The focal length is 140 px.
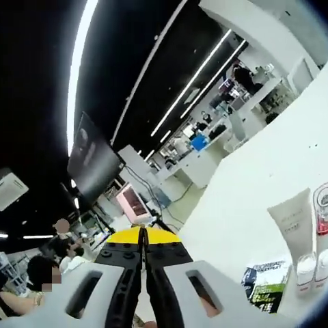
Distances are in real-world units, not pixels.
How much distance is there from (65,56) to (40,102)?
759 mm

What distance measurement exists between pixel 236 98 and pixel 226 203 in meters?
3.69

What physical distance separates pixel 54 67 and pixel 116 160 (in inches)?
68.89

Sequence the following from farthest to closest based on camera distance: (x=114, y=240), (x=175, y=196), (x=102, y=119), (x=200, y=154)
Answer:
(x=175, y=196) > (x=102, y=119) > (x=200, y=154) > (x=114, y=240)

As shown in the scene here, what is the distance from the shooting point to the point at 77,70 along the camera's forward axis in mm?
1225

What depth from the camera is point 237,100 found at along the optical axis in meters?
3.24

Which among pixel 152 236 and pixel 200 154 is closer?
pixel 152 236

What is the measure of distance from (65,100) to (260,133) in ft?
8.10

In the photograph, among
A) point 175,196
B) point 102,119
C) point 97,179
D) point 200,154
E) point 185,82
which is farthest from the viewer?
point 185,82

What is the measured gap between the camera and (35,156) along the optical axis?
75.83 inches

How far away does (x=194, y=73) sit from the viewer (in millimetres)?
3955

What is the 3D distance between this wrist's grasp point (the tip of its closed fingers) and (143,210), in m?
0.67

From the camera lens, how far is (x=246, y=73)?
2828 millimetres

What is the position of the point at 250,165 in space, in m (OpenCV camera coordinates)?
(0.460, 0.005, 0.668)

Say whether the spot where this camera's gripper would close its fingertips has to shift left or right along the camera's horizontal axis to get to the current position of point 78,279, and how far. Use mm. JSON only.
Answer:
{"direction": "left", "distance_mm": 27}

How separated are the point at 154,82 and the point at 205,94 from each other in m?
2.65

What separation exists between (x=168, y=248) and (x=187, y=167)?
3.05m

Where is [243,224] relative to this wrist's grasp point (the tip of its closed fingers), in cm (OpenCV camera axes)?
(27.0, 13.2, 26.0)

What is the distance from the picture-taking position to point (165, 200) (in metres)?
4.06

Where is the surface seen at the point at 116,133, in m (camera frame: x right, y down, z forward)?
(-1.345, -0.868, 3.864)

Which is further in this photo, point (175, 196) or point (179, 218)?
point (175, 196)

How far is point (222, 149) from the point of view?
2.79m

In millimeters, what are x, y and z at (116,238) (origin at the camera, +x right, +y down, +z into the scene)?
(-31, 50, 83)

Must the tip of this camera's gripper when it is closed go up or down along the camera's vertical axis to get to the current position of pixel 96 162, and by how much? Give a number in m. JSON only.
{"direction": "up", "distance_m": 0.065}

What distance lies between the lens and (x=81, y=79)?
172.1 cm

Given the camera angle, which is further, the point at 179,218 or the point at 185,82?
the point at 185,82

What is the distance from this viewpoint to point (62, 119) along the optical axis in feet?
6.36
